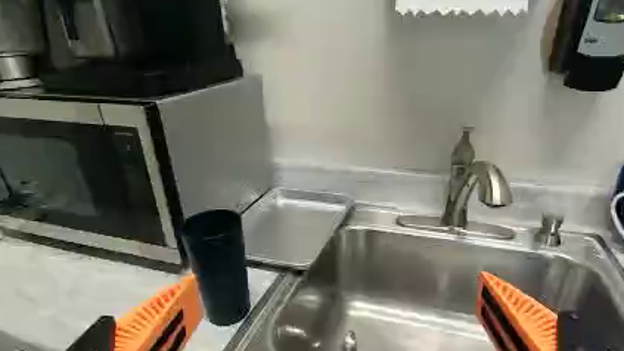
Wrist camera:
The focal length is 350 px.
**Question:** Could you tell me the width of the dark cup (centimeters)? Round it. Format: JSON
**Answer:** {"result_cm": 7}

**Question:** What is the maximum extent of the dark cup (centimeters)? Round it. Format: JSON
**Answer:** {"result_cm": 18}

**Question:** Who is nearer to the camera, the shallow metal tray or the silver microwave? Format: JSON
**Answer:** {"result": "silver microwave"}

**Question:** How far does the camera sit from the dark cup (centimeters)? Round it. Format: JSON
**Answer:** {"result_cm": 50}

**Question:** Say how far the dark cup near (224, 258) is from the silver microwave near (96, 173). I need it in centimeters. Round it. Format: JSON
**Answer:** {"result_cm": 31}

